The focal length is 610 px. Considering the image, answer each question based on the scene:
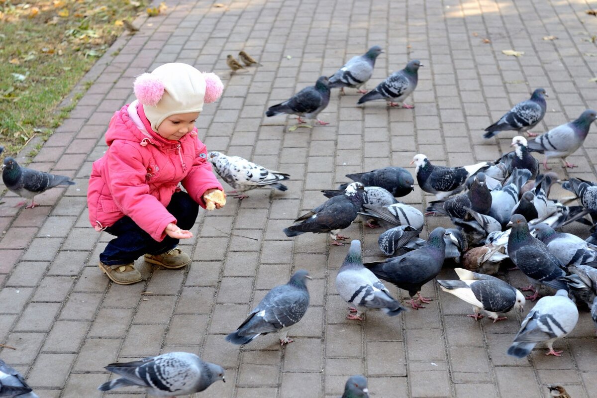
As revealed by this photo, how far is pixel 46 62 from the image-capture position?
29.5ft

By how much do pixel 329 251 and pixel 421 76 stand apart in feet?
13.4

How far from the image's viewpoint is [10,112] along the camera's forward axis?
7.45 m

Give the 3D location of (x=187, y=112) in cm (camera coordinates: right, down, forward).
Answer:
(-72, -57, 399)

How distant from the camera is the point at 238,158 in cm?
583

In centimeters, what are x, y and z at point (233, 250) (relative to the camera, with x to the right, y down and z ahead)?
(-54, 43, 509)

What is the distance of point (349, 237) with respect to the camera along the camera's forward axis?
206 inches

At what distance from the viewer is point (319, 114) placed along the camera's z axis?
7.54 metres

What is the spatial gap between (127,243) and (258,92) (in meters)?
3.98

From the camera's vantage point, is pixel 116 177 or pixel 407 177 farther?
pixel 407 177

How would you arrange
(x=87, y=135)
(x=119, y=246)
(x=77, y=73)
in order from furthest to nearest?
(x=77, y=73), (x=87, y=135), (x=119, y=246)

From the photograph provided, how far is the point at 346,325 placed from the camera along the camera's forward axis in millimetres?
4234

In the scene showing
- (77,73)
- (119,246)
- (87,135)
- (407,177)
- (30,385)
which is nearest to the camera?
(30,385)

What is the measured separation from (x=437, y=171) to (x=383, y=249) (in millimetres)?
1178

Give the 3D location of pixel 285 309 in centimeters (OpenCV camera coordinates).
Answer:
(-8, 70, 389)

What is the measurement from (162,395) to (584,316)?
9.40 feet

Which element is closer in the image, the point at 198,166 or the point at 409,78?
the point at 198,166

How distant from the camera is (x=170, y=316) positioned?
4.36 m

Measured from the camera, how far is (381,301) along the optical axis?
4.01 m

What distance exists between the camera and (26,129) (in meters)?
7.03

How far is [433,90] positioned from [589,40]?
120 inches

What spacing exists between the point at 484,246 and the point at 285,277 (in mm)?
1537

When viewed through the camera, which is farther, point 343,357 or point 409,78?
point 409,78
